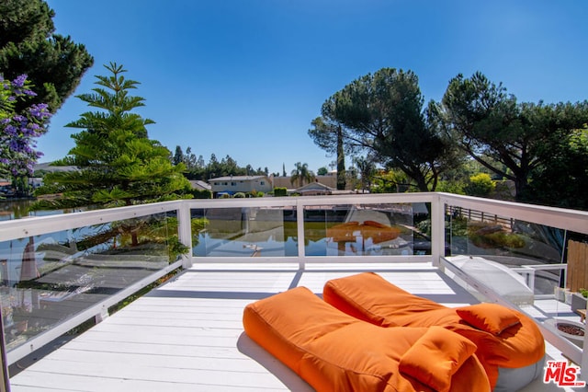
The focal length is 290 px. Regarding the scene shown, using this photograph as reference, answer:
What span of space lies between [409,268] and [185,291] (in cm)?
257

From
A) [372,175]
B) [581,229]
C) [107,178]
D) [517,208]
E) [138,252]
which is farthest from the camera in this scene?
[372,175]

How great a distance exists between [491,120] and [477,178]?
21.6ft

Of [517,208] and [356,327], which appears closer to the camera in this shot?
[356,327]

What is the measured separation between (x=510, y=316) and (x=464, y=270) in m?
1.57

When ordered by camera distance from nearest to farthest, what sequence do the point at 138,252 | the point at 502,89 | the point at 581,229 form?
the point at 581,229, the point at 138,252, the point at 502,89

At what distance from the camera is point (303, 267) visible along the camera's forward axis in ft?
12.2

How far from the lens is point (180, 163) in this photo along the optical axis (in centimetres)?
668

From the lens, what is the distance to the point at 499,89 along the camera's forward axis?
46.9 feet

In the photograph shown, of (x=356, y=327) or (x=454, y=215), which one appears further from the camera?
(x=454, y=215)

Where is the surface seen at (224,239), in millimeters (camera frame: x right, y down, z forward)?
(-940, 591, 3992)

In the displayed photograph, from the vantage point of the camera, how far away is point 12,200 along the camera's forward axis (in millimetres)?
4281

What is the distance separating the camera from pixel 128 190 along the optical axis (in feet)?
20.2

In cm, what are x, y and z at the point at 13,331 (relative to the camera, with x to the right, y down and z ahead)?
(-169, 82, 177)

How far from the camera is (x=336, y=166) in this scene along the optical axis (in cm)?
2120

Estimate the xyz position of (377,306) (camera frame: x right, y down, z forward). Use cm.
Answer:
(55, 73, 195)

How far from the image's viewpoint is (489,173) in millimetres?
20359

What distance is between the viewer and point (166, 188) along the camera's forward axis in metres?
6.56

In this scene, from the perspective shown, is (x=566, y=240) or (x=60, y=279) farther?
(x=60, y=279)

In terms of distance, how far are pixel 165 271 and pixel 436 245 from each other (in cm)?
325

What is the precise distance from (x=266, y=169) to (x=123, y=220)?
61.5m

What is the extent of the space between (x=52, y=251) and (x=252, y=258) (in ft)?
7.33

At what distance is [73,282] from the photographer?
7.46ft
